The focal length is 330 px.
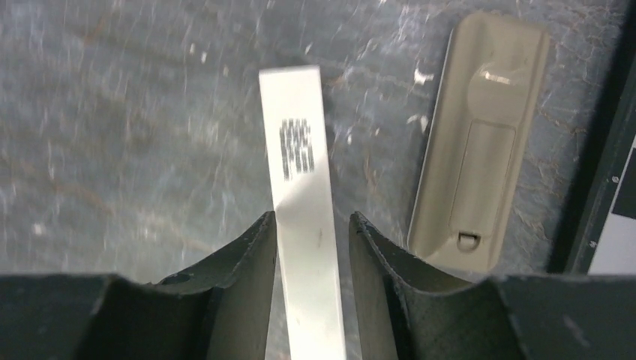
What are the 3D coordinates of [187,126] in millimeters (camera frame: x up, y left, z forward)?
(30, 70, 175)

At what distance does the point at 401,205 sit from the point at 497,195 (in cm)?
4.9

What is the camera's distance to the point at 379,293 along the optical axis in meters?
0.076

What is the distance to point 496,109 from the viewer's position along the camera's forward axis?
0.159 m

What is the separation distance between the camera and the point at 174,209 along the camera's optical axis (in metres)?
0.180

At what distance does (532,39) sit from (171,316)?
0.190m

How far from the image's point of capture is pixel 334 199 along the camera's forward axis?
0.182m

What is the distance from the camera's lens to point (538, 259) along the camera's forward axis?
0.627ft

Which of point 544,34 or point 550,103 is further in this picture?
point 550,103

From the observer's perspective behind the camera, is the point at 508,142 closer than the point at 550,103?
Yes

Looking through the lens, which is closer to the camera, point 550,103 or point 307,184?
point 307,184

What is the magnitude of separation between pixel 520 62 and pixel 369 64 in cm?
7.4

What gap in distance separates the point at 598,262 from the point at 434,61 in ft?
0.454

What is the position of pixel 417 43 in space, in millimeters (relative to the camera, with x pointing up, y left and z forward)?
(75, -55, 175)

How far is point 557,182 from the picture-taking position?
0.187 metres

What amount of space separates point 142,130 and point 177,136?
1.9 cm

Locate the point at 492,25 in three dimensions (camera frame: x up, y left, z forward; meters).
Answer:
(0.076, -0.086, 0.157)

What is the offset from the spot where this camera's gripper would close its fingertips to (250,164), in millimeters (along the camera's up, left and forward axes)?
(26, 34, 29)

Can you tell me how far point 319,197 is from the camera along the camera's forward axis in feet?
0.520

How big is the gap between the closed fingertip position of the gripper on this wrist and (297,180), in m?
0.020

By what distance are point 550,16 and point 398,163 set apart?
0.380 feet

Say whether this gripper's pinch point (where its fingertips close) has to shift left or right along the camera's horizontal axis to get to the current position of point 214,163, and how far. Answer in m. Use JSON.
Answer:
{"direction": "left", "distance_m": 0.055}

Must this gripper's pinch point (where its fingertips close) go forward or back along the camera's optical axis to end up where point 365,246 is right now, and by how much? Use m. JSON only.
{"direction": "back", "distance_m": 0.048}

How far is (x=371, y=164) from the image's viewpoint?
0.181 metres

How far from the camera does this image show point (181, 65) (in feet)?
0.564
